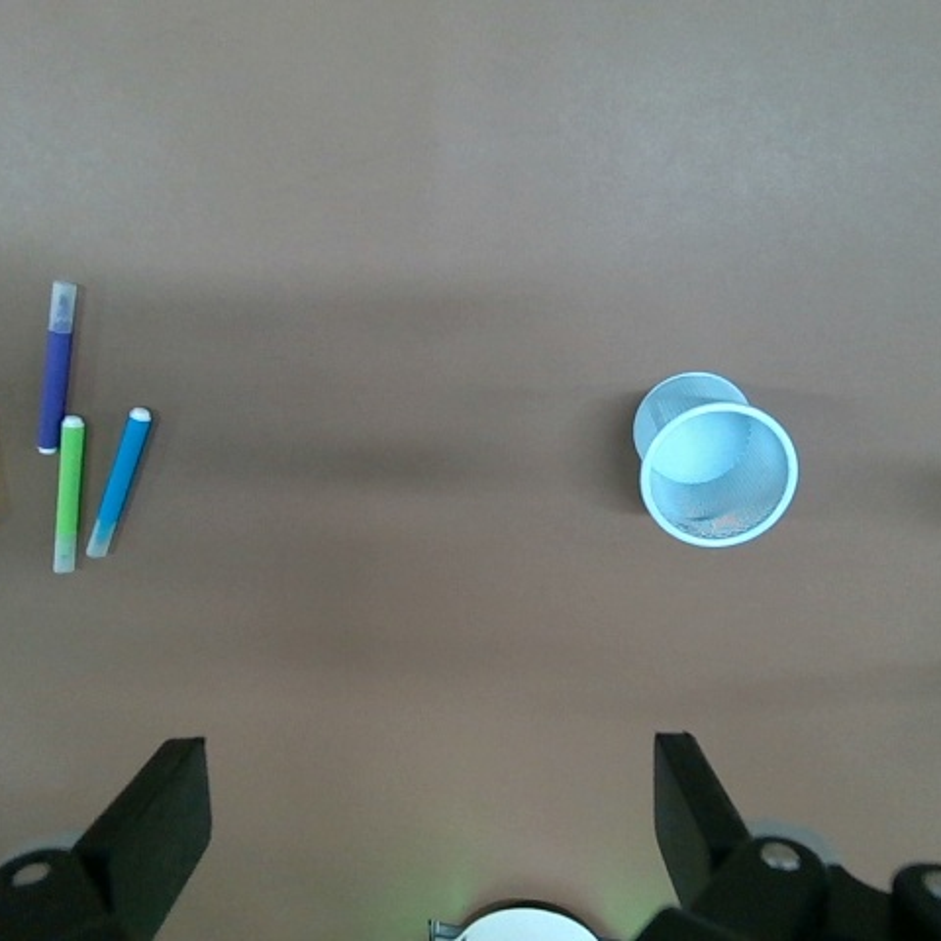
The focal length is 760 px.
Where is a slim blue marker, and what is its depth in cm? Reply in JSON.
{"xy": [61, 293], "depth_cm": 53.5}
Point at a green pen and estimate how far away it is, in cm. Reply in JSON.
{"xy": [71, 430], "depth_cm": 56.5}
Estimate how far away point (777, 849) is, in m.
0.105
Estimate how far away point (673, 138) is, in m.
0.475
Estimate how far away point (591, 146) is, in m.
0.481
